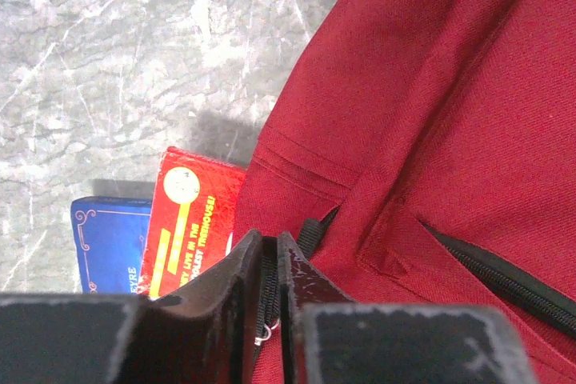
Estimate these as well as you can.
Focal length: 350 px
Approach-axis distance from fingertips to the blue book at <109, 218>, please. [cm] Approximately 6.3 cm.
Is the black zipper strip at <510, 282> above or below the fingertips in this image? The black zipper strip at <510, 282> appears below the fingertips in the image.
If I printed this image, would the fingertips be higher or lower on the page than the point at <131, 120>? The fingertips are lower in the image.
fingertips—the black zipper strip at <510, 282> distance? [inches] Roughly 4.3 in.
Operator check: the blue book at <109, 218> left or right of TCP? My answer: left.
